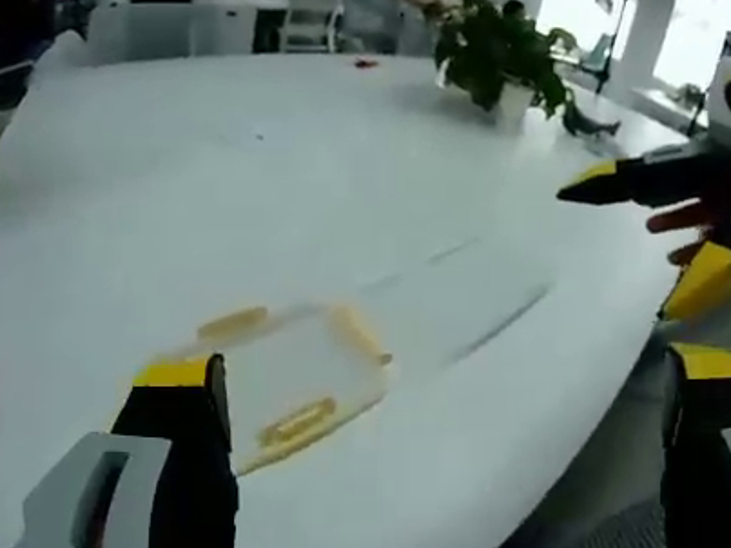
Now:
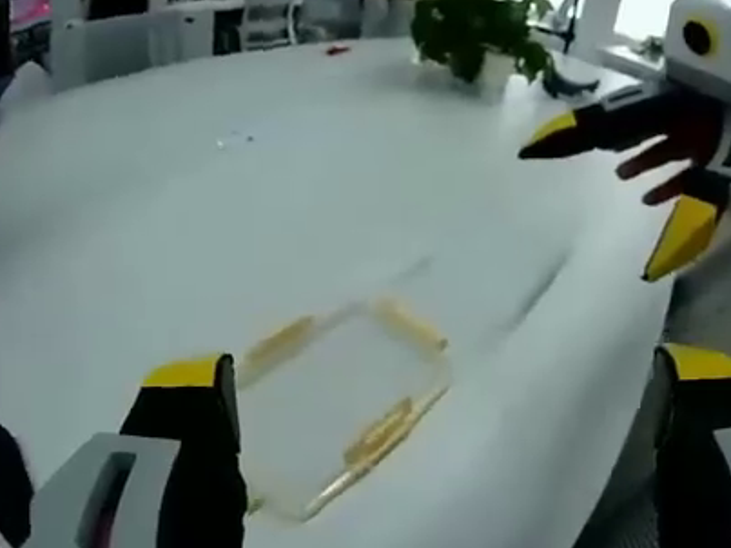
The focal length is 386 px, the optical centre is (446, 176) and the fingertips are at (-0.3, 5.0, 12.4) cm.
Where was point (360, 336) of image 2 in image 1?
[307, 336]
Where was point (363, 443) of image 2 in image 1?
[276, 430]
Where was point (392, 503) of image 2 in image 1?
[302, 493]
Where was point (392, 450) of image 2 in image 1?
[310, 444]
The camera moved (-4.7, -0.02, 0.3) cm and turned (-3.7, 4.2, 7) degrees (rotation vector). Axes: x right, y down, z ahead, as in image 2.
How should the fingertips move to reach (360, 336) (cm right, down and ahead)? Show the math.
Same point in image 1: (307, 336)
Lens distortion: too large to triangulate
Depth by eye ≈ 28.0 cm
Right of the camera ≈ -6.8 cm
Down from the camera ≈ 12.6 cm
From the fingertips = (right, down, depth) - fingertips = (-6.8, 12.6, 28.0) - (-0.3, 5.0, 12.4) = (-6.5, 7.6, 15.6) cm
Between the fingers? no
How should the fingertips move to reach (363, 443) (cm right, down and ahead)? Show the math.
Same point in image 1: (276, 430)
Lens distortion: too large to triangulate
Depth by eye ≈ 17.9 cm
Right of the camera ≈ -4.8 cm
Down from the camera ≈ 15.3 cm
From the fingertips = (right, down, depth) - fingertips = (-4.8, 15.3, 17.9) - (-0.3, 5.0, 12.4) = (-4.5, 10.3, 5.5) cm
Between the fingers? no
